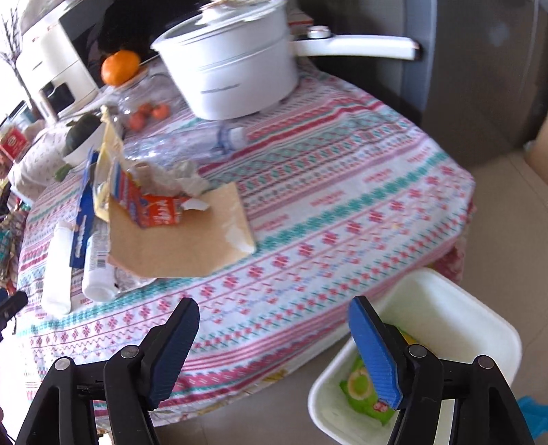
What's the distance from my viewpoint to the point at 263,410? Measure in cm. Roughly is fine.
It's about 40 cm away.

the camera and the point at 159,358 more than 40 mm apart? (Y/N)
Y

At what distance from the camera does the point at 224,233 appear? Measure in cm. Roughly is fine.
Close to 27 cm.

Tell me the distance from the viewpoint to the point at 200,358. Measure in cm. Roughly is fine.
Somewhere near 20 cm.

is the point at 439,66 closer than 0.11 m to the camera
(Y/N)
N

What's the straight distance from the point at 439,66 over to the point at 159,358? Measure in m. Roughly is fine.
Roughly 0.53 m.

